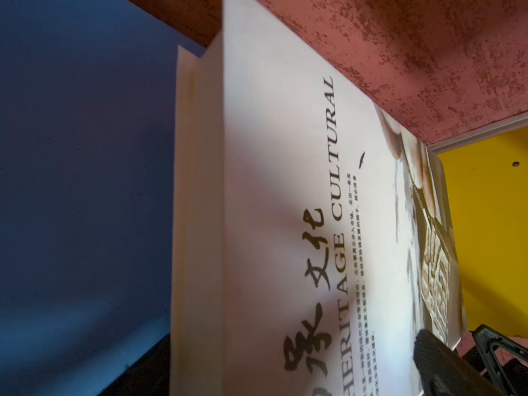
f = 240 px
Tell me how far the end effector's fingertips are from the white book. I need it in mm. Digits only.
=> 31
